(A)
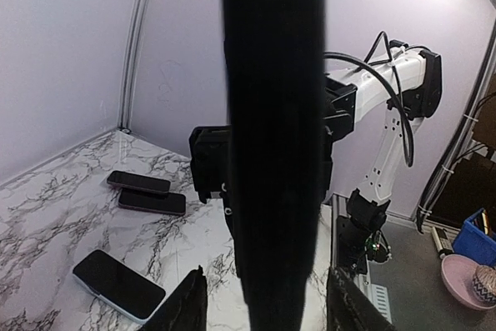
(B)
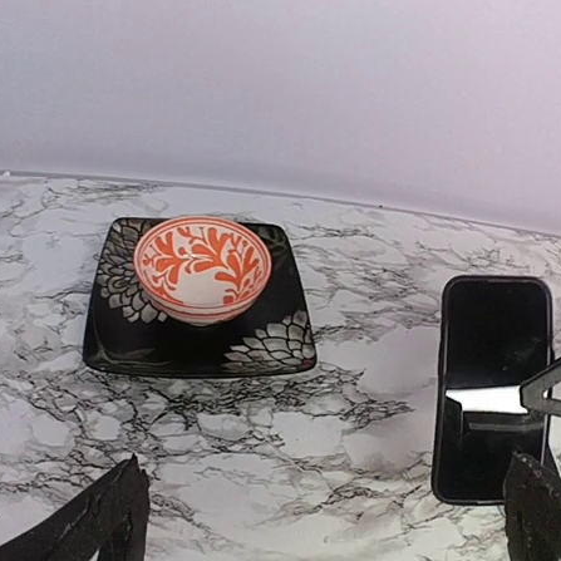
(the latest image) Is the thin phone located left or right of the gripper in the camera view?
Right.
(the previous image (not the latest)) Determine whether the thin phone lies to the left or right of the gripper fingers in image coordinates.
Left.
